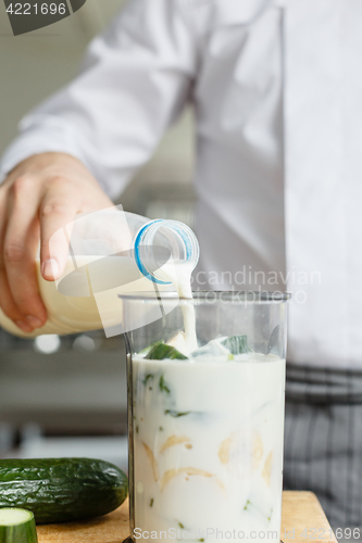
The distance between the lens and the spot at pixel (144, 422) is 56.0 cm.
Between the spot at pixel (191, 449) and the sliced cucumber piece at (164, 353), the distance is 6.7 cm.
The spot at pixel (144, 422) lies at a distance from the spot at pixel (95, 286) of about 14.5 cm.
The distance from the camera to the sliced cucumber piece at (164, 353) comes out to 54.1 cm.
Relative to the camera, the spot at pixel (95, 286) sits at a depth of 66.1 cm.
